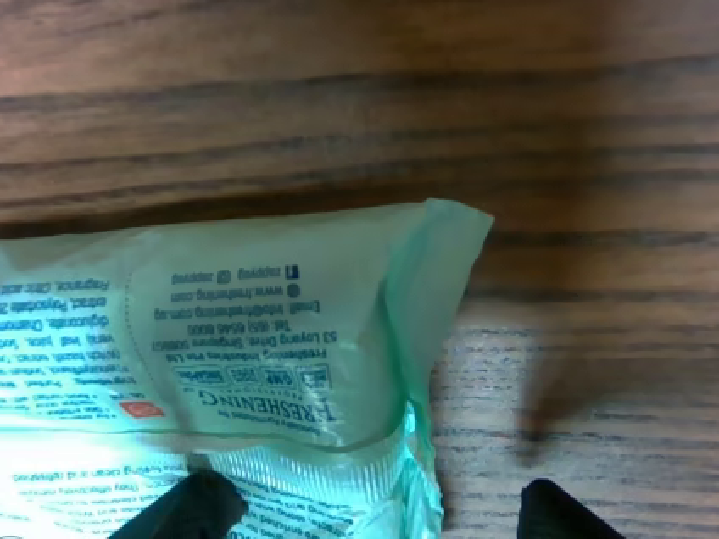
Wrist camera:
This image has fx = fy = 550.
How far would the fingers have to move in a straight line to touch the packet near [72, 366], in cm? 5.4 cm.
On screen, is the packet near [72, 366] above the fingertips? Yes.
